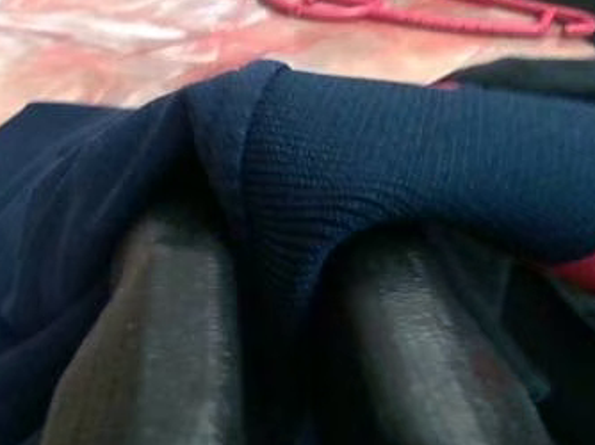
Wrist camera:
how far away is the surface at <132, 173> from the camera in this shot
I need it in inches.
3.3

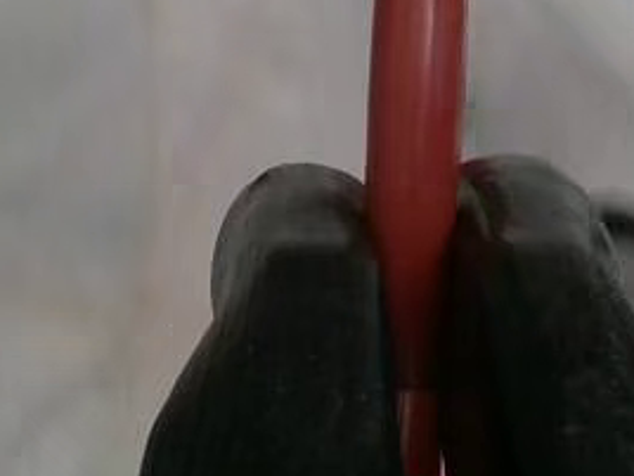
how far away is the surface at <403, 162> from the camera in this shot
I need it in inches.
3.2

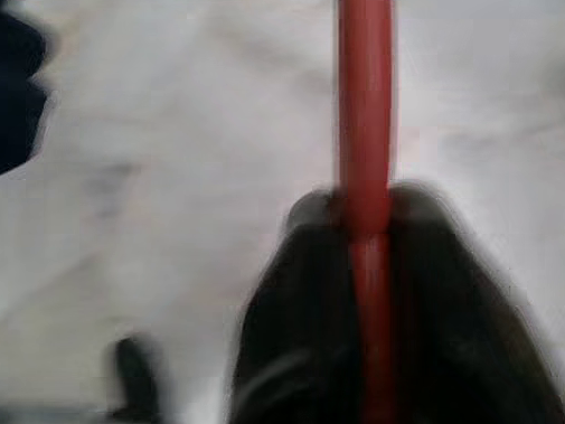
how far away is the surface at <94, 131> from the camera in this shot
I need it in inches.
29.0

